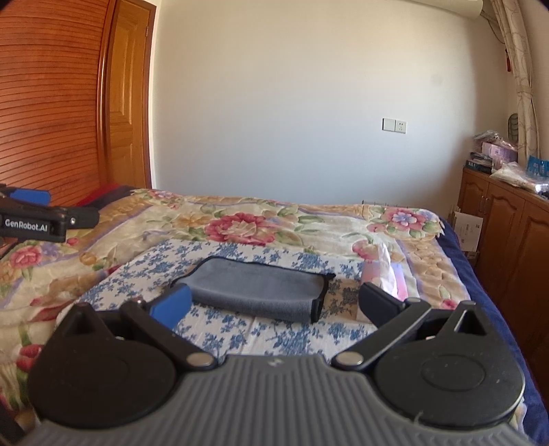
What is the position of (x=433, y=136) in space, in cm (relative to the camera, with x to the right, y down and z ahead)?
(109.8, -62.1, 144.9)

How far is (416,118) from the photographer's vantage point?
1.445 metres

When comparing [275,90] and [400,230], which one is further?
[275,90]

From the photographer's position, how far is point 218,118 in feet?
5.782

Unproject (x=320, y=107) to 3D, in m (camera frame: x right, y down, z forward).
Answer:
(0.303, -0.800, 1.586)

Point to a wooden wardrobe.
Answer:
(48, 103)

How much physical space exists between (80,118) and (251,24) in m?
1.381

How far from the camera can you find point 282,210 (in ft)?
3.380

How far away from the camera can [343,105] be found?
1545 mm

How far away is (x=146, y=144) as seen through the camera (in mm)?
1884

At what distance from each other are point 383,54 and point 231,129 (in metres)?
1.239

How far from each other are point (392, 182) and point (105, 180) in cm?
175.1

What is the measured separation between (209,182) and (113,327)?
6.540 feet

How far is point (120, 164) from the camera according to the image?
163.5 centimetres

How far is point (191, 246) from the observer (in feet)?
2.310

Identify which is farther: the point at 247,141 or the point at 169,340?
the point at 247,141

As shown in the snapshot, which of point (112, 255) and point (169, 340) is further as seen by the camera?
point (112, 255)

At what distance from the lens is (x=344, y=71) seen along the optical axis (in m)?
1.453
